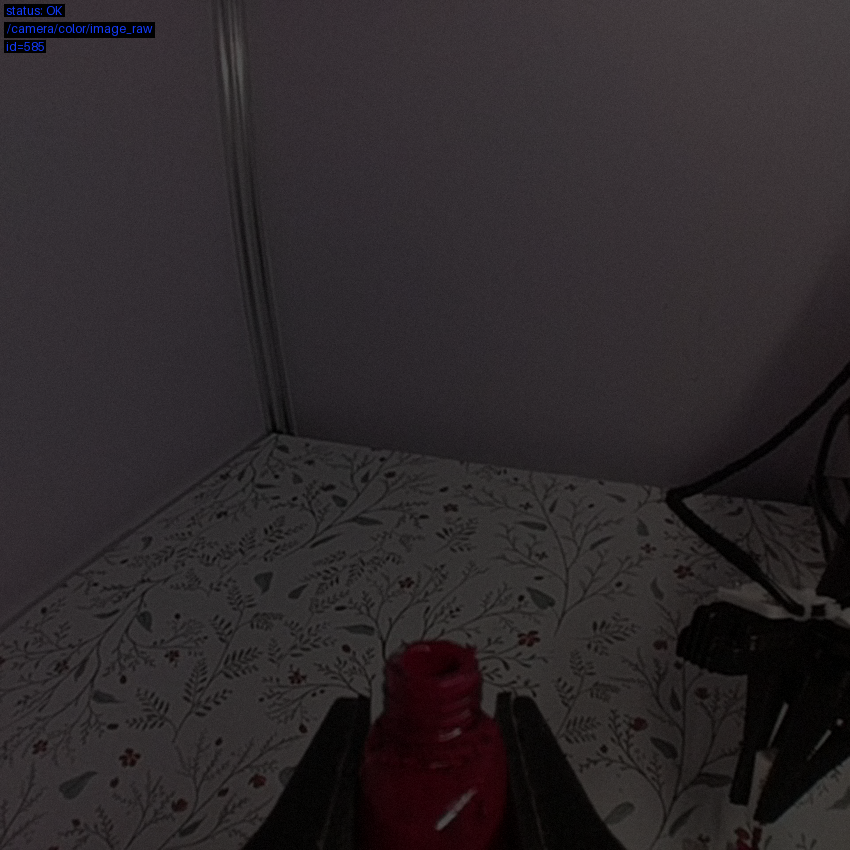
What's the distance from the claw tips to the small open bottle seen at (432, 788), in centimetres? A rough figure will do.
3

